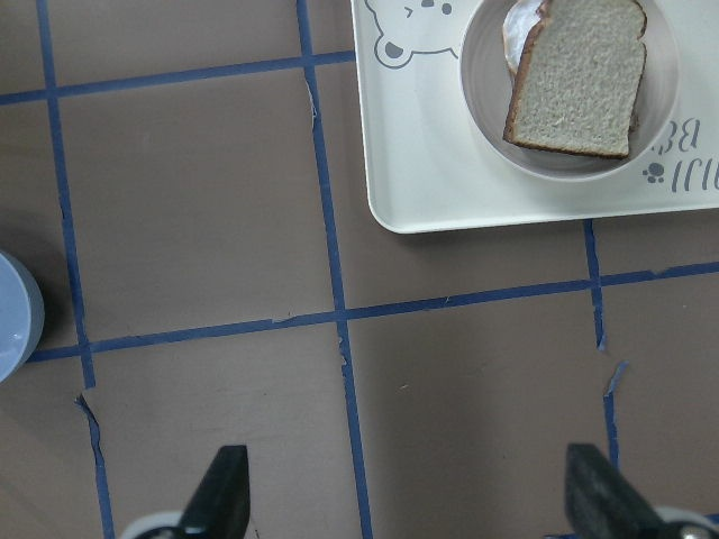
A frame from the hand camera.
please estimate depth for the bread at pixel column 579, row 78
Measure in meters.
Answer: About 0.442 m from the camera.
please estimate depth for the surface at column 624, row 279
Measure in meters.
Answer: About 0.481 m from the camera.
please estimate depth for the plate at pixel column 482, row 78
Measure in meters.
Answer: About 0.480 m from the camera.
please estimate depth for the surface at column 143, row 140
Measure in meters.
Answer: About 0.482 m from the camera.
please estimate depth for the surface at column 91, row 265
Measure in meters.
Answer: About 0.483 m from the camera.
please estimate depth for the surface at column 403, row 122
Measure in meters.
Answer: About 0.483 m from the camera.
